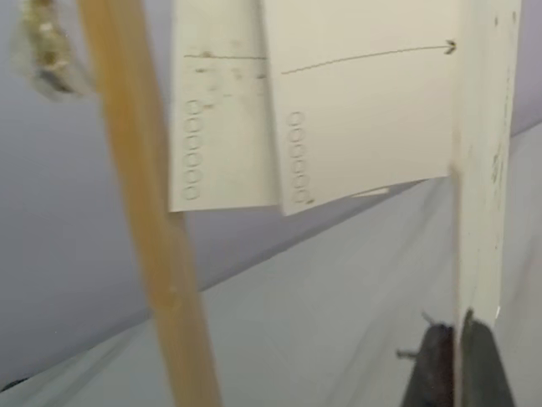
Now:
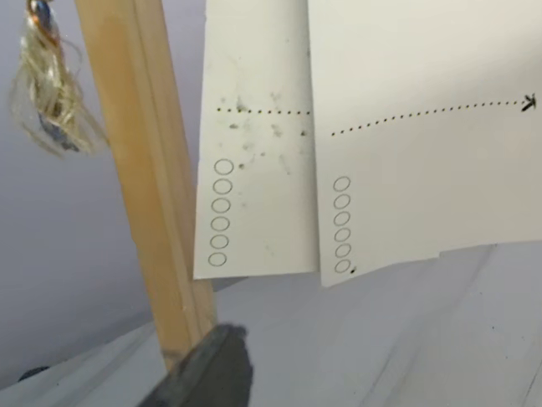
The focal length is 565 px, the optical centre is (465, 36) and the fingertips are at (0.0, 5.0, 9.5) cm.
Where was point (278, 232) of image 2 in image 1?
[242, 166]
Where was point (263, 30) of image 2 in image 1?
out of view
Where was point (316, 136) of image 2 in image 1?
[271, 76]
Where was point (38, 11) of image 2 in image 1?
out of view
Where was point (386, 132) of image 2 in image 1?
[330, 72]
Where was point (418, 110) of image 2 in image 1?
[357, 53]
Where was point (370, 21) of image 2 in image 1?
out of view
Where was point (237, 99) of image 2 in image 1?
[203, 46]
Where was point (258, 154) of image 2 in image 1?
[223, 95]
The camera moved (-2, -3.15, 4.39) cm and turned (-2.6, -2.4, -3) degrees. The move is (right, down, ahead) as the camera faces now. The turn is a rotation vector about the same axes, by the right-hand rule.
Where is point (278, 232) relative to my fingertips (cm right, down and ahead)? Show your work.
In image 1: (242, 166)
Lens distortion: small
With the camera's turn undone = (242, 166) rotated by (2.6, 2.4, 3) degrees = (265, 127)
Disparity in y = 127 - 232 = -105 px
Pixels from centre = 127 - 36 = 91 px
Depth = (focal length · move down - pixels from centre · move ahead) / disparity = (565 · (-3.15) - 91 · 4.39) / (-105) = (-1779.75 - 399.49) / (-105) = -2179.24 / (-105) = 20.8 cm
Right of the camera ≈ -6.9 cm
Down from the camera ≈ 6.8 cm
From the fingertips = (right, down, depth) - fingertips = (-6.9, 6.8, 20.8) - (0.0, 5.0, 9.5) = (-6.9, 1.8, 11.3) cm
Between the fingers? no
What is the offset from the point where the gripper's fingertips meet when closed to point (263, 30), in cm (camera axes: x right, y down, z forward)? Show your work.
In image 1: out of view, so can't triangulate
Estimated depth ≈ 18.0 cm
Right of the camera = (x - centre x) · depth / focal length = (263 - 465) · 18.0 / 565 = -6.4 cm
Down from the camera = (y - centre y) · depth / focal length = (30 - 36) · 18.0 / 565 = -0.2 cm
From the fingertips = (right, down, depth) - fingertips = (-6.4, -0.2, 18.0) - (0.0, 5.0, 9.5) = (-6.4, -5.2, 8.5) cm
Between the fingers? no
